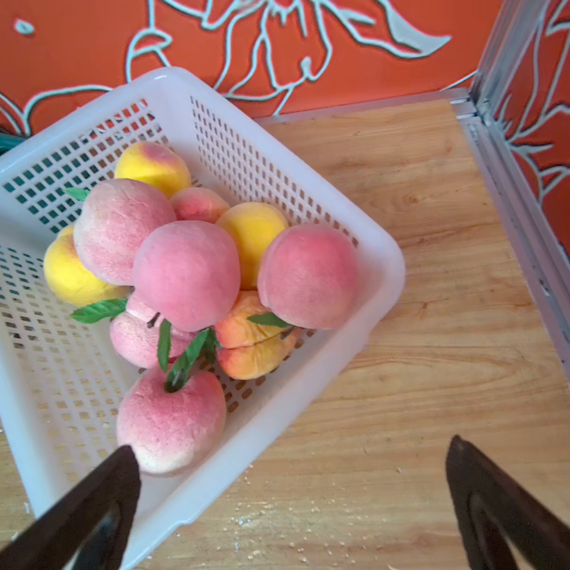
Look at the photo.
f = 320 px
Q: how far are the fingertips from the perforated white basket located at <168, 74>?
Answer:
0.39m from the fingertips.
Is the pointing axis of your fingers within 0.032m of the peaches located at <188, 276>?
Answer:
no
How far forward, along the gripper's axis, is the peaches located at <188, 276> from the tips of the jaws?
Answer:
About 0.12m, forward only.
